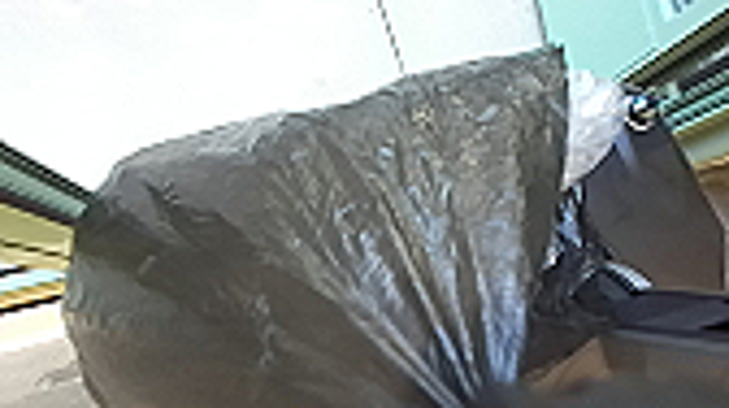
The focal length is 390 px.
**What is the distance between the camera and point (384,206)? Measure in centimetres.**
13.7 cm.

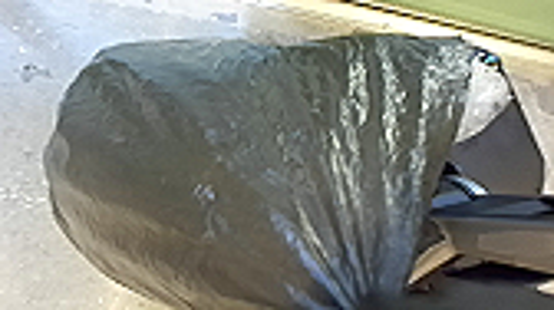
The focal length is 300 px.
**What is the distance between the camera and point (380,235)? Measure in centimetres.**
12.4 cm.

